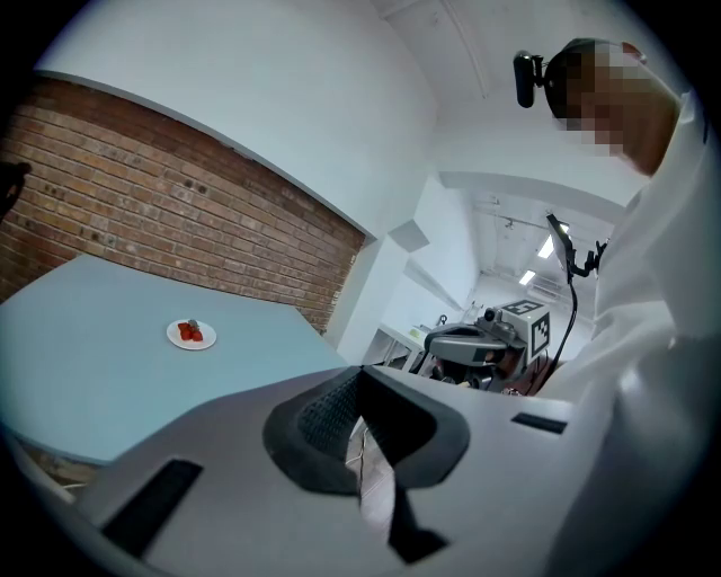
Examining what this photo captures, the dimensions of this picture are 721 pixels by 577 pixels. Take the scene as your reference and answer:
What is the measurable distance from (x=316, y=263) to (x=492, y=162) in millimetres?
1463

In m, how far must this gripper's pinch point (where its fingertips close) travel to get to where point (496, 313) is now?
0.22

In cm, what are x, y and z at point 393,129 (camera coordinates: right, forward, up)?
(23.5, 94.5, 112.1)

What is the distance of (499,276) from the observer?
4467 millimetres

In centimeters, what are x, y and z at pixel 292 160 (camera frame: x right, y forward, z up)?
(-31.6, 64.7, 57.8)

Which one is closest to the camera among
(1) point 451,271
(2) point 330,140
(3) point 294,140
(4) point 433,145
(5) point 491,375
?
(5) point 491,375

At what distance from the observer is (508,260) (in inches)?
143.77

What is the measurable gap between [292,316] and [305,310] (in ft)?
0.81

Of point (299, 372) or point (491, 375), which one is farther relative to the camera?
point (299, 372)

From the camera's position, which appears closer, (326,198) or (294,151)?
(294,151)

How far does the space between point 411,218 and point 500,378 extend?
3.555 ft

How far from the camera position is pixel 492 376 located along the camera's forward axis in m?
0.18

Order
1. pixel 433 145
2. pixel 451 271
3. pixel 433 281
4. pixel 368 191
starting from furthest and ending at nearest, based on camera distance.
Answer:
1. pixel 451 271
2. pixel 433 281
3. pixel 433 145
4. pixel 368 191

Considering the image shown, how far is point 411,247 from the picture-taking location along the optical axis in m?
1.39

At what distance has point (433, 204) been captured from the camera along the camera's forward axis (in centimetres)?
120.8

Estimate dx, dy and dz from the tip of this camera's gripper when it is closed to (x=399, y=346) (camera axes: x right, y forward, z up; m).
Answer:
(0.610, 2.486, -0.925)

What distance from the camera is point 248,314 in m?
0.68

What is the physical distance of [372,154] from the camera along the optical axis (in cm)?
92.0

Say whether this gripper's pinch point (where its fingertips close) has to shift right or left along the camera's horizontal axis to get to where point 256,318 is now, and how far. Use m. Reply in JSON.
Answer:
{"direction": "left", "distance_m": 0.480}

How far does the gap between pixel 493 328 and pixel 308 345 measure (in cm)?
67.6

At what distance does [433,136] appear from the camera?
1238mm

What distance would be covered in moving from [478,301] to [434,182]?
519.7 centimetres

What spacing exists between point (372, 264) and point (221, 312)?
946 mm

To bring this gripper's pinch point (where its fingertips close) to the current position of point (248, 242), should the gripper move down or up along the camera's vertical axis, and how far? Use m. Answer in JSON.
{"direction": "up", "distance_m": 0.272}

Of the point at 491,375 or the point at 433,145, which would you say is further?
the point at 433,145

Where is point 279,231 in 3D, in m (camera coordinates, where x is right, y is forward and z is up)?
(-0.445, 0.860, 0.298)

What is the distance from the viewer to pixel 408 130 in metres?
1.03
